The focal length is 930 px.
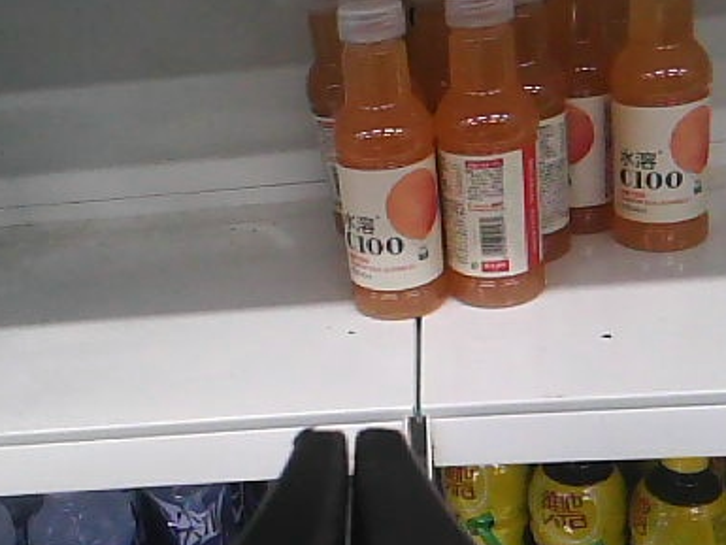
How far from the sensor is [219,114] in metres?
0.798

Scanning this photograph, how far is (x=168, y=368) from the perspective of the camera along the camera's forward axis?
1.904 ft

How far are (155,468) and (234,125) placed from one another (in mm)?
366

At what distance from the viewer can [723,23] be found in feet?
2.412

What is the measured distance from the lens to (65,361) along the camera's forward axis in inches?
23.83

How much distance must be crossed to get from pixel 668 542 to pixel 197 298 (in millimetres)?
357

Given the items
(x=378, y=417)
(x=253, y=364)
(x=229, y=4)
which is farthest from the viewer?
(x=229, y=4)

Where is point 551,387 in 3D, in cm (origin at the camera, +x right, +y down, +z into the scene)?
(10.2, 6.3, 51.0)

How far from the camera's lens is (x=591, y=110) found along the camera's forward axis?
64.4 cm

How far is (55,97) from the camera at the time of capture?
2.626 feet

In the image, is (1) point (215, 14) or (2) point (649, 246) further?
(1) point (215, 14)

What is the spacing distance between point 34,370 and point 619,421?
1.183 ft

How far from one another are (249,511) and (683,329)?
16.76 inches

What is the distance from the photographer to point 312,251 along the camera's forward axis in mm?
719

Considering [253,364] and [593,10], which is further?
[593,10]

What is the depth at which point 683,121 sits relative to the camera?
606 millimetres

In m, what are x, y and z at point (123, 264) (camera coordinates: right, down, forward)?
(-0.191, -0.006, 0.739)

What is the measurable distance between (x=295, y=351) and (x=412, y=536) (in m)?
0.495

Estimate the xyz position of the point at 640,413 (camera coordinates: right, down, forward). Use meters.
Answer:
(0.143, 0.074, 0.488)

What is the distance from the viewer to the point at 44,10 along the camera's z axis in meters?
0.767

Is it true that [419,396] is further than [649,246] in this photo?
No

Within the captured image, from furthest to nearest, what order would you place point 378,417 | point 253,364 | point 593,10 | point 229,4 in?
point 229,4, point 593,10, point 253,364, point 378,417

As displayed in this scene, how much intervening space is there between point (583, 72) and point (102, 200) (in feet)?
1.438
